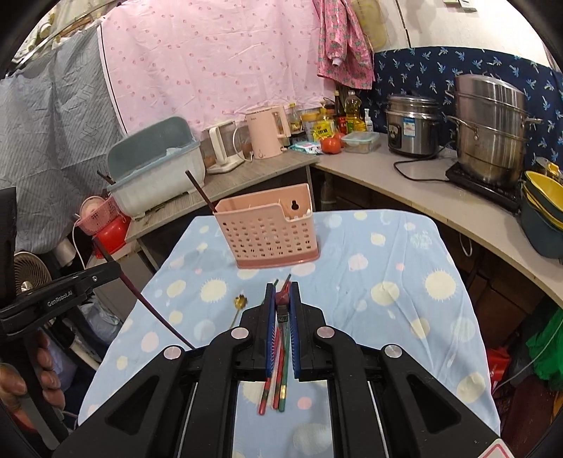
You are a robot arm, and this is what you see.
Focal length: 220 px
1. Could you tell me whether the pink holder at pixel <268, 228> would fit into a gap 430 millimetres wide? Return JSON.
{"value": true}
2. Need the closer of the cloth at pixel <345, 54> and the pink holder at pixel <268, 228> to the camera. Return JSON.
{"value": "pink holder"}
